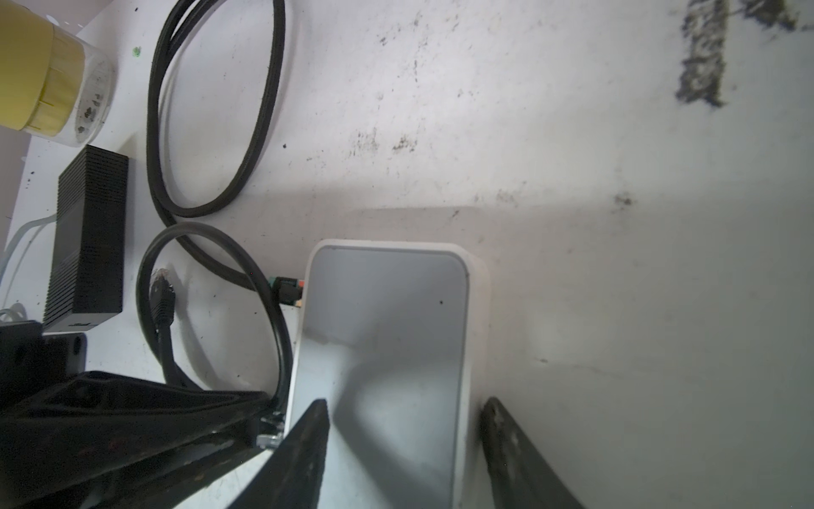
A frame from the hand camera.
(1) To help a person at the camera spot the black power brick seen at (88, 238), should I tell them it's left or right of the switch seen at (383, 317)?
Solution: left
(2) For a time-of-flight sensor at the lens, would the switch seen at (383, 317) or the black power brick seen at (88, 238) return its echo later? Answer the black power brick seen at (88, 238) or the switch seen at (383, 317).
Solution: the black power brick
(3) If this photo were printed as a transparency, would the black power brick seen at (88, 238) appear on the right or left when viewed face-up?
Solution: left
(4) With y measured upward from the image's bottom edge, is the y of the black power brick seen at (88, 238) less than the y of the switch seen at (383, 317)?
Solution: no
